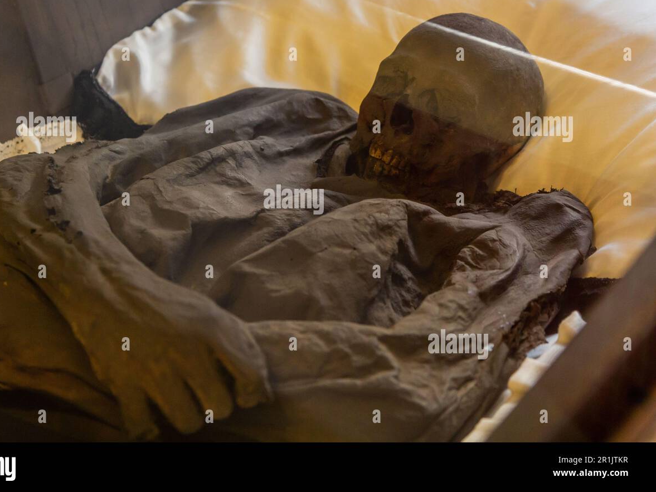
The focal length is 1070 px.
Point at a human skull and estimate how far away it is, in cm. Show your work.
Position in the image: (446, 106)
Endpoints: (363, 176), (518, 40)
Apparent size = sqrt((518 - 363)^2 + (176 - 40)^2) = 206 px
Real size: about 19.0 cm
Depth = focal length * real size / apparent size = 1070 * 19.0 / 206 = 98.7 cm
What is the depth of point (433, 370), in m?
0.770
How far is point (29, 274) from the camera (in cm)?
81.3
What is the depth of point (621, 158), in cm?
99.9
